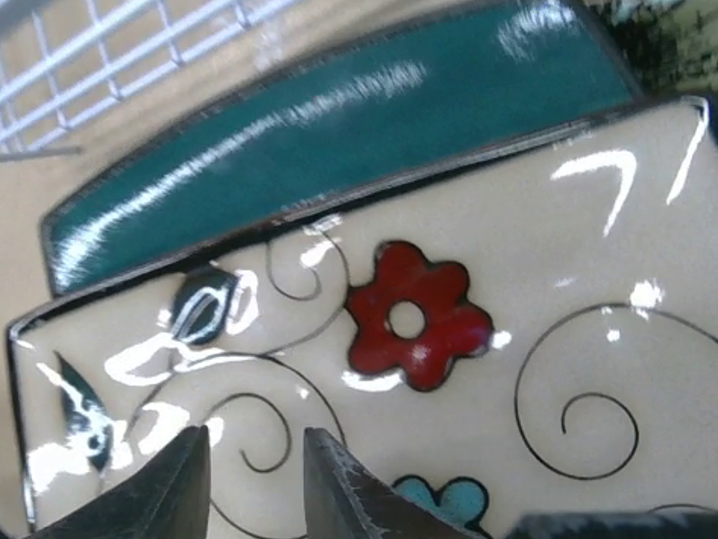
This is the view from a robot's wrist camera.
[INFO] estimated depth of point (120, 363): 187 mm.
[INFO] depth to point (573, 148): 159 mm.
[INFO] camera proximity point (46, 419) vs point (626, 380): Point (626, 380).
[INFO] point (413, 469) depth (from camera): 172 mm.
[INFO] point (503, 530) depth value: 166 mm.
